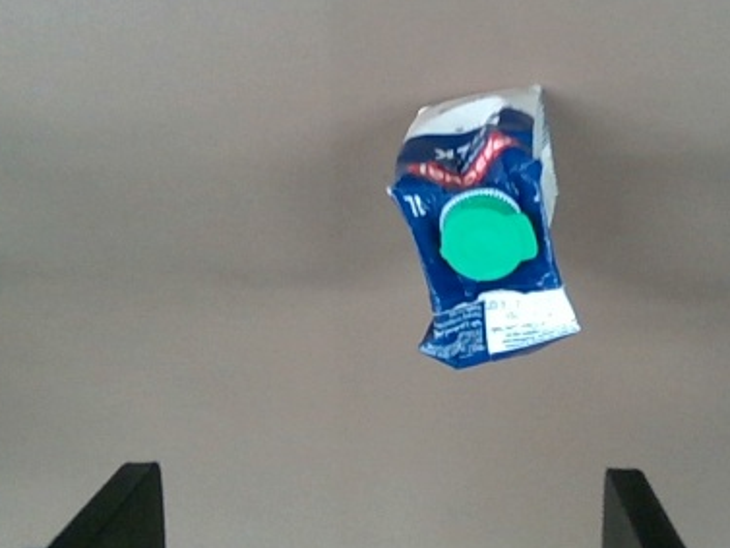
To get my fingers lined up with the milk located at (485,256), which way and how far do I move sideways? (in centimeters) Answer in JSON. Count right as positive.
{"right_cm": 2.8}
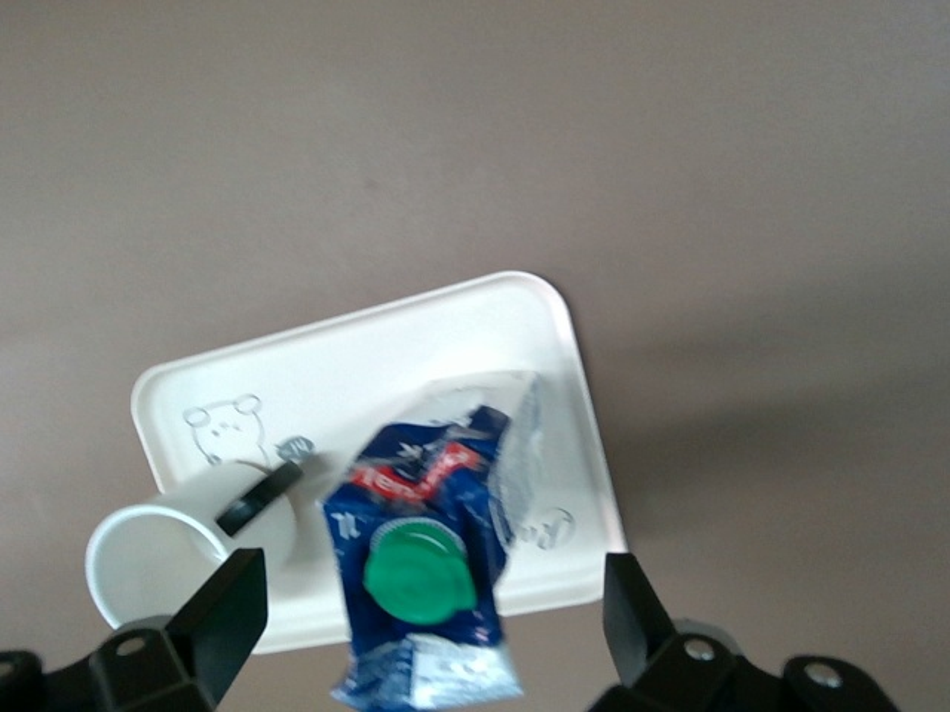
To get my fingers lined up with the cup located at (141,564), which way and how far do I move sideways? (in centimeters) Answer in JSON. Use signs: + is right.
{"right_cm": -20.0}
